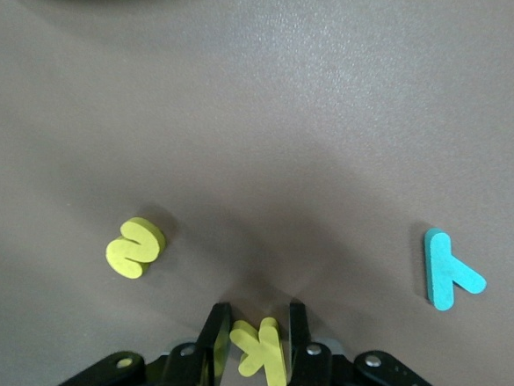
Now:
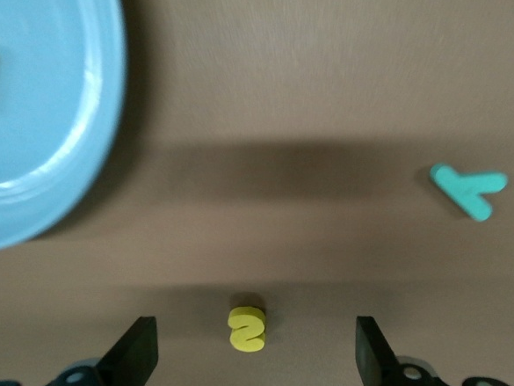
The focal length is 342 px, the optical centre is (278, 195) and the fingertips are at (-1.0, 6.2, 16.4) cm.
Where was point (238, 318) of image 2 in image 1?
[137, 229]
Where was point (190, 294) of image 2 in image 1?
[103, 172]
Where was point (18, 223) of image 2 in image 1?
out of view
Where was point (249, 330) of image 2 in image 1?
[137, 249]
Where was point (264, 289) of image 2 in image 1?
[187, 222]
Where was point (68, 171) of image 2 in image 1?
out of view
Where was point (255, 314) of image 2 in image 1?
[157, 238]
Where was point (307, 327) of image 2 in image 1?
[196, 292]
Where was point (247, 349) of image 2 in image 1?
[118, 268]
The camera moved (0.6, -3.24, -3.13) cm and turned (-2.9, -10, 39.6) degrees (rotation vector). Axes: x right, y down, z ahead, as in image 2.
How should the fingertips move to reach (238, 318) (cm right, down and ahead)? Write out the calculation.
In image 1: (137, 229)
Lens distortion: small
Without the rotation = (137, 229) rotated by (2.9, 10, -39.6) degrees = (244, 270)
Parallax in y = 270 − 318 = -48 px
Pixels from centre = 270 − 195 = 75 px
Depth = (focal length × move down − pixels from centre × move ahead) / parallax = (342 × (-3.24) − 75 × (-3.13)) / (-48) = (-1108.08 − (-234.75)) / (-48) = -873.33 / (-48) = 18.2 cm
Right of the camera = (x − centre x) × depth / focal length = (238 − 278) × 18.2 / 342 = -2.1 cm
Down from the camera = (y − centre y) × depth / focal length = (318 − 195) × 18.2 / 342 = 6.5 cm
From the fingertips = (right, down, depth) − fingertips = (-2.1, 6.5, 18.2) − (-1.0, 6.2, 16.4) = (-1.1, 0.3, 1.8) cm
Between the fingers? no
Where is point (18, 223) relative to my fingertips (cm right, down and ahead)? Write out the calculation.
In image 1: out of view, so can't triangulate
Depth by eye ≈ 16.1 cm
Right of the camera ≈ -12.4 cm
Down from the camera ≈ 1.3 cm
From the fingertips = (right, down, depth) − fingertips = (-12.4, 1.3, 16.1) − (-1.0, 6.2, 16.4) = (-11.4, -4.9, -0.3) cm
Between the fingers? no
